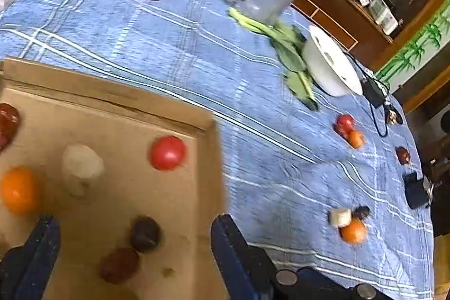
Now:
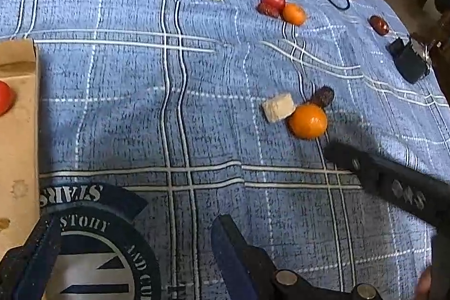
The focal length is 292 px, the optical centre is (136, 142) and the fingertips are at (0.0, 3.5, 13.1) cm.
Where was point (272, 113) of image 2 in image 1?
[336, 220]
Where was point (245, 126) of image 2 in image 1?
[319, 225]
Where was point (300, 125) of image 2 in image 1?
[348, 232]
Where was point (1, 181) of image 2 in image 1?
[173, 236]
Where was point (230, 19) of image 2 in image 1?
[319, 133]
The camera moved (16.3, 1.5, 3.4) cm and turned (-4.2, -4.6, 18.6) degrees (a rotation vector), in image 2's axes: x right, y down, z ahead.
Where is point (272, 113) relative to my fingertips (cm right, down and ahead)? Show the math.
Same point in image 1: (336, 220)
Lens distortion: too large to triangulate
Estimated depth: about 23.2 cm
Right of the camera: about 11.8 cm
Down from the camera: about -2.6 cm
From the fingertips = (right, down, depth) - fingertips = (11.8, -2.6, 23.2) - (0.0, 3.5, 13.1) = (11.8, -6.1, 10.1) cm
Between the fingers? no
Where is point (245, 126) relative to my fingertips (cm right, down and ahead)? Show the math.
Same point in image 1: (319, 225)
Lens distortion: too large to triangulate
Estimated depth: about 23.9 cm
Right of the camera: about 9.4 cm
Down from the camera: about -1.4 cm
From the fingertips = (right, down, depth) - fingertips = (9.4, -1.4, 23.9) - (0.0, 3.5, 13.1) = (9.4, -4.9, 10.8) cm
Between the fingers? no
